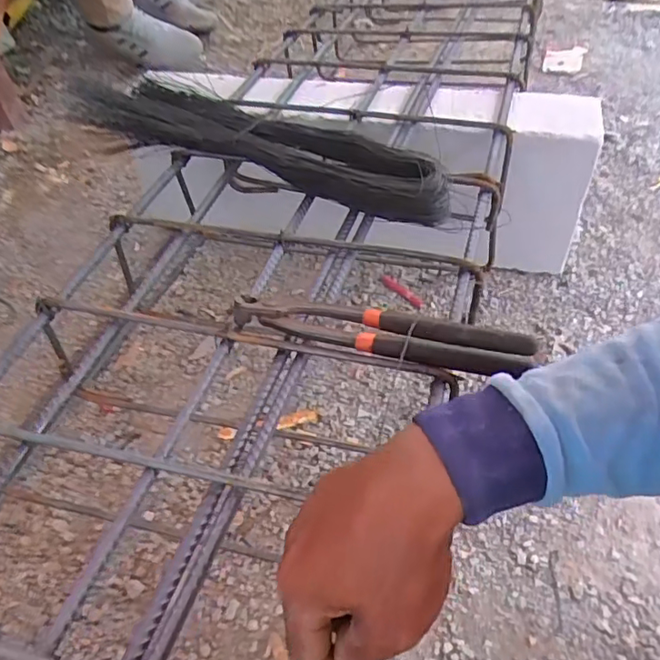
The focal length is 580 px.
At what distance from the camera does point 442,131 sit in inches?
25.04

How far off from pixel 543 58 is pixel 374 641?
1241mm

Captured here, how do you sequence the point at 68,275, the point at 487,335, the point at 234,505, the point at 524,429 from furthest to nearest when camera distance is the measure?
the point at 68,275 > the point at 487,335 > the point at 234,505 > the point at 524,429

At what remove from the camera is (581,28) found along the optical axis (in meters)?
1.308

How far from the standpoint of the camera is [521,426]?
0.253m

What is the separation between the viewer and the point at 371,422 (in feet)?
2.022

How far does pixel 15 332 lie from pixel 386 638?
69.2cm

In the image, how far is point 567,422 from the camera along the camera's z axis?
0.821 feet

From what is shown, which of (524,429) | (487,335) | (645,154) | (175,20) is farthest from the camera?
(175,20)

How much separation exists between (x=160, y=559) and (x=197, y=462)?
10.5 centimetres

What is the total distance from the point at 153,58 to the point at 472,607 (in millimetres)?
1309

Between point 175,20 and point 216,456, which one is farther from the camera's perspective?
point 175,20

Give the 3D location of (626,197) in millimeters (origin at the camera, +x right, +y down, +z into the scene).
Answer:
(448, -199, 871)

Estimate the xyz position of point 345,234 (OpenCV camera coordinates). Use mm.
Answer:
(15, -95, 570)

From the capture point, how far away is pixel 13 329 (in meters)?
0.770

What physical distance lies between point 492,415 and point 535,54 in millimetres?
1158

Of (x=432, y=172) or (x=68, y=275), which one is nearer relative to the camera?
(x=432, y=172)

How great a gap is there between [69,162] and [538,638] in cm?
104.3

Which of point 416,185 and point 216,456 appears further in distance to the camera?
point 216,456

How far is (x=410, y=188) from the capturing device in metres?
0.488

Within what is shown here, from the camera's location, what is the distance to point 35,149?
1096 millimetres

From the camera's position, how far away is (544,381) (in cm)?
26.8

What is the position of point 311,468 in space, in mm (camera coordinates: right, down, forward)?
(-19, 139, 581)
